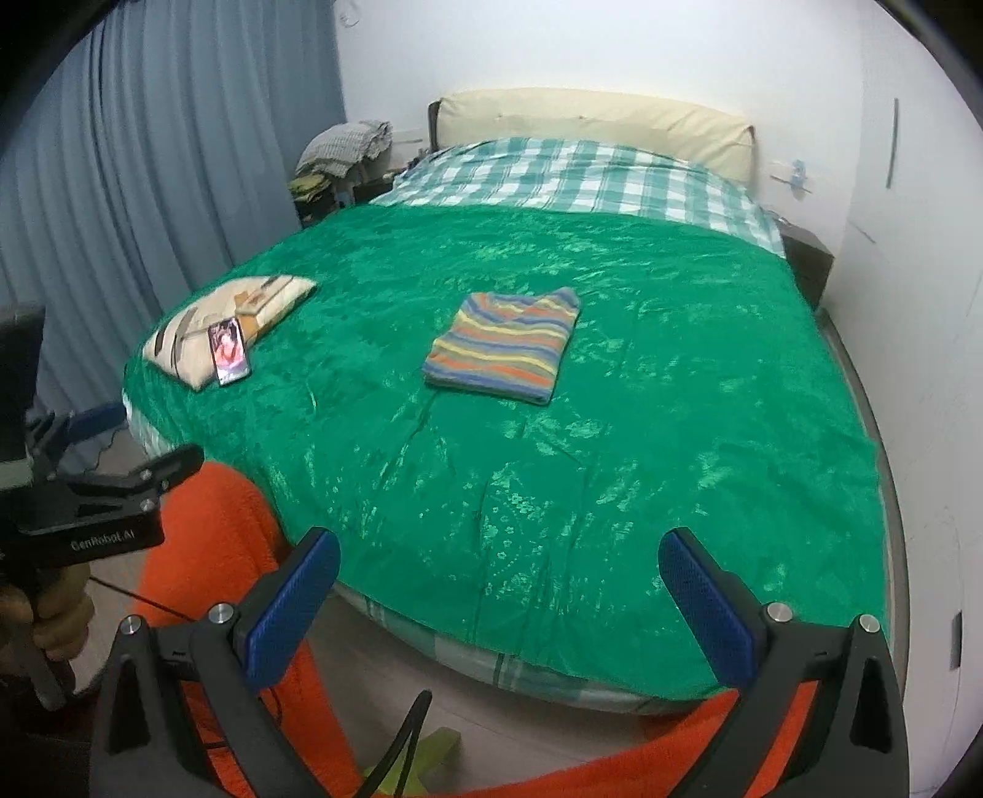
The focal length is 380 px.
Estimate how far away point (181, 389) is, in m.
0.610
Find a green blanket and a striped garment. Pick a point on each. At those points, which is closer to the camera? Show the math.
Green blanket: pixel (646, 418), depth ≈ 46.3 cm
Striped garment: pixel (505, 345), depth ≈ 57.6 cm
Depths: 46.3 < 57.6
Answer: green blanket
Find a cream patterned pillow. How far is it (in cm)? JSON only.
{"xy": [193, 339], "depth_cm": 61.6}
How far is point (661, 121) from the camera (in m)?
1.211
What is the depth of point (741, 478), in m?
0.384
